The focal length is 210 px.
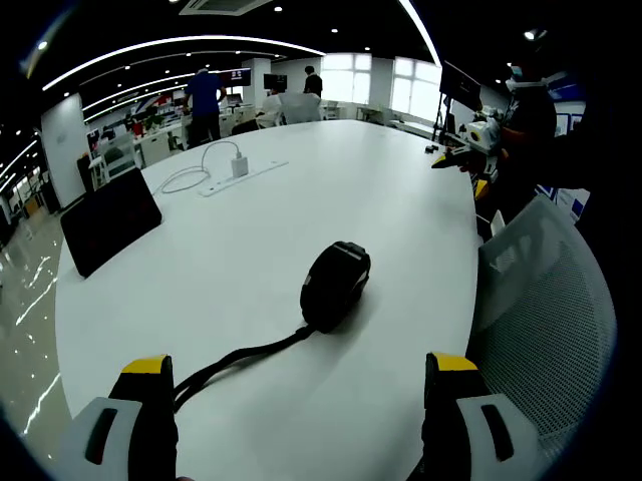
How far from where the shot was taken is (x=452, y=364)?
7.7 centimetres

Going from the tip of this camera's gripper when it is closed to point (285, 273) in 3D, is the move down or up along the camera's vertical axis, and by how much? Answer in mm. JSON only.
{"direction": "up", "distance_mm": 32}

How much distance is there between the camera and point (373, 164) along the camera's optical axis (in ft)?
2.18

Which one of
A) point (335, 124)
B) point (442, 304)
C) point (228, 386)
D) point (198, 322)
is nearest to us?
point (228, 386)

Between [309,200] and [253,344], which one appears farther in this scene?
[309,200]

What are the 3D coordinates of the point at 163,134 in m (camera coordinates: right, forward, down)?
(-2.113, 2.220, -1.732)

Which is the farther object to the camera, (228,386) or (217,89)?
(217,89)

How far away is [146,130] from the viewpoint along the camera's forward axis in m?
2.29

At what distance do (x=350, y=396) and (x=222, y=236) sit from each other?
0.31m

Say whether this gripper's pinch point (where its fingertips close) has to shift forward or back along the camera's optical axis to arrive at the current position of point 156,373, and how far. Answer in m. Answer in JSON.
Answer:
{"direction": "back", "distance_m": 0.047}

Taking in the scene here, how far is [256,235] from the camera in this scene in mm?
352

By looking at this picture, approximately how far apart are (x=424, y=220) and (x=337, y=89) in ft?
21.31

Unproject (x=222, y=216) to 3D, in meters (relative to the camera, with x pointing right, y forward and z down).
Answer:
(-0.170, 0.396, -0.073)

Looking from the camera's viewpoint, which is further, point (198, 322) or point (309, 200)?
point (309, 200)

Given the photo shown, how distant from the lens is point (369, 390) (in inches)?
7.05

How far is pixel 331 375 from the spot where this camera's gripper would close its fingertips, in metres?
0.10

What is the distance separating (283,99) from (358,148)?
959mm

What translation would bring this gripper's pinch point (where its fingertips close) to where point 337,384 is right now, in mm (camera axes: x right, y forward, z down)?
(26, 70, 73)

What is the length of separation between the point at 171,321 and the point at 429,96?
238.14 inches

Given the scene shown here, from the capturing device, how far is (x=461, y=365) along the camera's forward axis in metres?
0.07

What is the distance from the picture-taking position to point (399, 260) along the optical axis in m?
0.32

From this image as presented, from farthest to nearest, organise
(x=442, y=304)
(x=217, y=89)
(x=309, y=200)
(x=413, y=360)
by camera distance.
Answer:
(x=217, y=89) → (x=309, y=200) → (x=442, y=304) → (x=413, y=360)

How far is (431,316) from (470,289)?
110 millimetres

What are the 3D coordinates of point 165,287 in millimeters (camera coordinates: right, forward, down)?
(-211, 262, 49)

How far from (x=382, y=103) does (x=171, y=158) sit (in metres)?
5.67

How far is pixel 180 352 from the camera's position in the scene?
7.72 inches

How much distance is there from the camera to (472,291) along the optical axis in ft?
0.89
